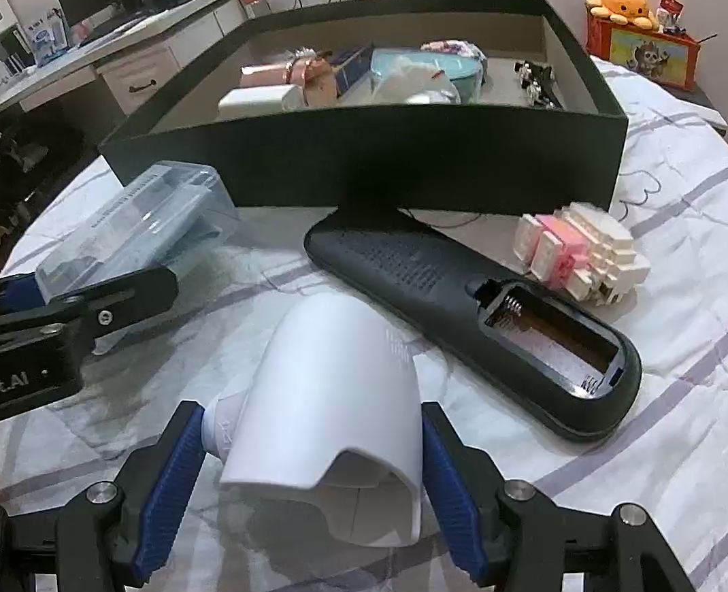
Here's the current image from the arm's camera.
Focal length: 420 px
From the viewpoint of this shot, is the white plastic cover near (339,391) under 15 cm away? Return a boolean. true
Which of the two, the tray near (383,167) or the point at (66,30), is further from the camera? the point at (66,30)
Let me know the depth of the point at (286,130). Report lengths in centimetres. approximately 17.6 cm
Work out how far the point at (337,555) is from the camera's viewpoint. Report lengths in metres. approximately 0.108 m
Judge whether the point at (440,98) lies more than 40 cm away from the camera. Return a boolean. false
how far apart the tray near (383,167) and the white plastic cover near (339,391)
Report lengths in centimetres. approximately 12.7 cm
